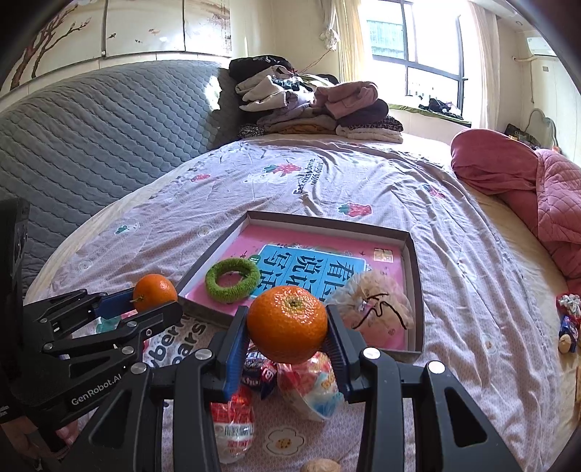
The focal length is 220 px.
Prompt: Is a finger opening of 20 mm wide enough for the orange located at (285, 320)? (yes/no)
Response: No.

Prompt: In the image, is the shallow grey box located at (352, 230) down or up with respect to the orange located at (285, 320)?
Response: up

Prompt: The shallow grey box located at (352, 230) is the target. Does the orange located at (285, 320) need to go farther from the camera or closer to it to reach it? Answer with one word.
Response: farther

